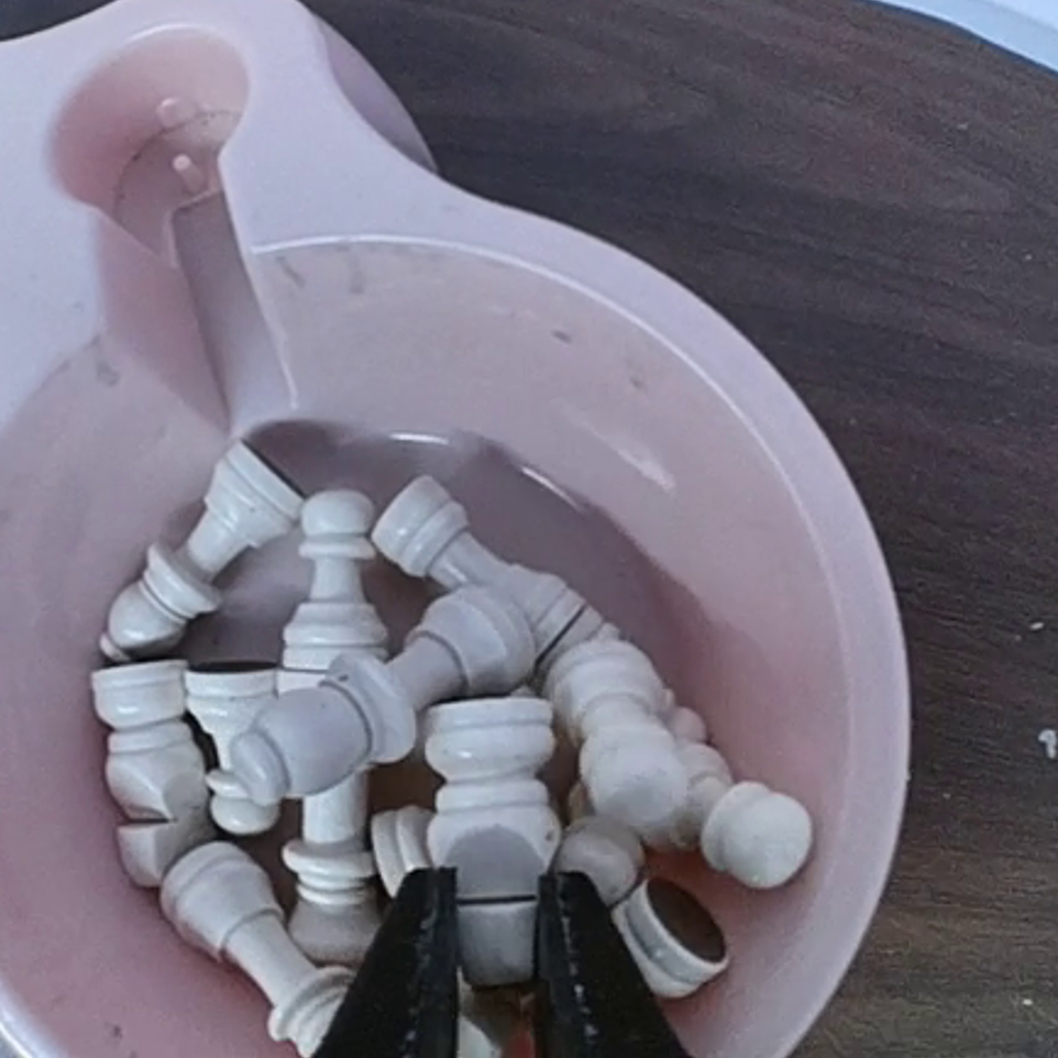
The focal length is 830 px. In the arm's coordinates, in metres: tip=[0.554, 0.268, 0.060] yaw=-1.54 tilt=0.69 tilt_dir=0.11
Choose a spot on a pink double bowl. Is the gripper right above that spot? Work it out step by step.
Pink double bowl: at (116, 142)
Spot straight below the gripper: (496, 910)
Gap right in the image ~ -0.060 m
Gap up in the image ~ 0.111 m
Image right, in the arm's axes = (cos(yaw), sin(yaw)) = (cos(-1.54), sin(-1.54)) = (0.031, -1.000)
Image up, in the arm's axes = (-sin(yaw), cos(yaw)) = (1.000, 0.031)
Move = gap right * image right + gap up * image up = -0.060 * (0.031, -1.000) + 0.111 * (1.000, 0.031) = (0.109, 0.063) m
Target = tip + move = (0.554, 0.268) + (0.109, 0.063) = (0.663, 0.331) m
Length of the move = sqrt(0.109**2 + 0.063**2) = 0.126 m
Lined up (within 0.02 m)? 0.126 >= 0.02, so no
